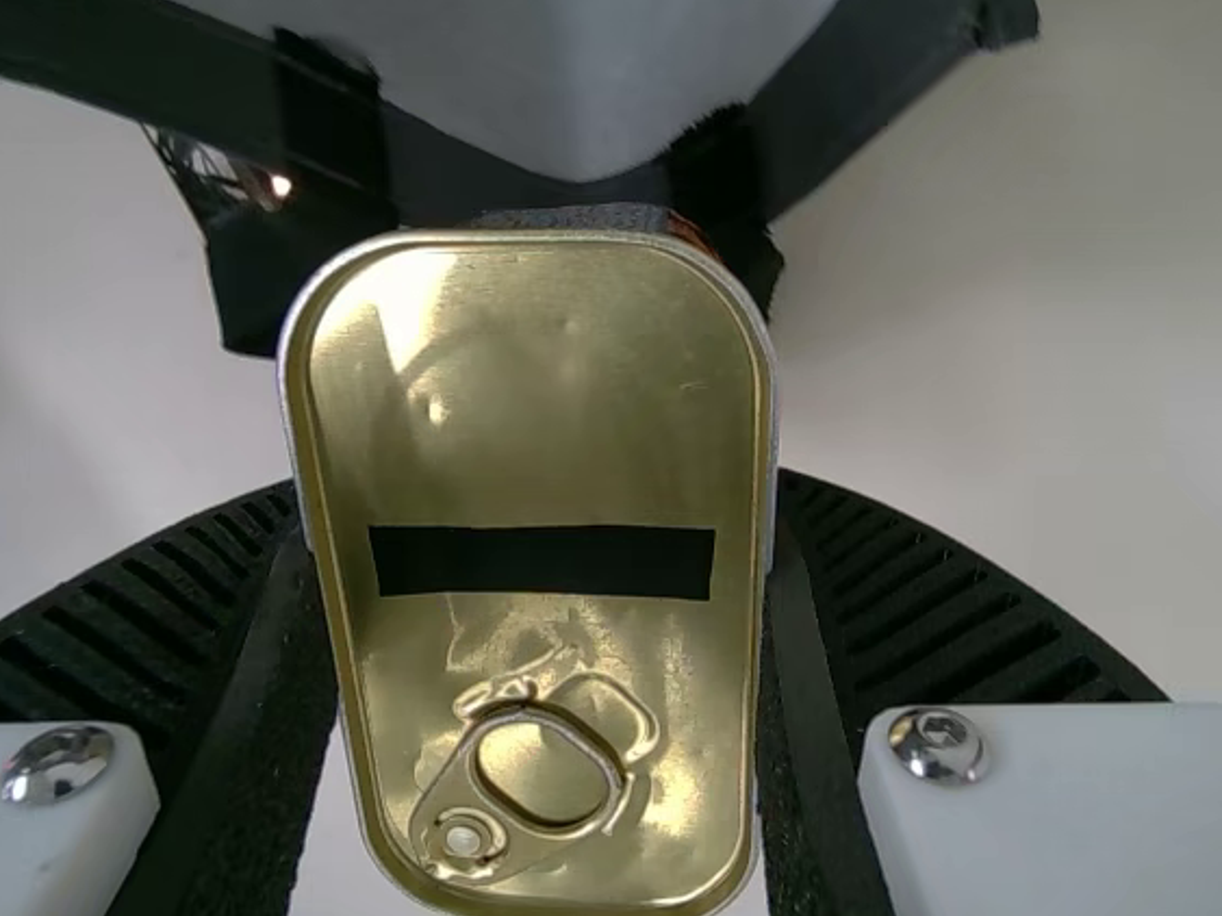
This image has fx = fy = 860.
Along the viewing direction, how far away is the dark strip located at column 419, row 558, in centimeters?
The dark strip located at column 419, row 558 sits about 10.1 centimeters away.
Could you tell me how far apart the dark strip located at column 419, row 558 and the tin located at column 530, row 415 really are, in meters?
roughly 0.022 meters
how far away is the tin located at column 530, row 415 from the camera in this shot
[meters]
It's roughly 0.095 meters from the lens.
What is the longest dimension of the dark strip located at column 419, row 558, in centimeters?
Maybe 4.0 centimeters.
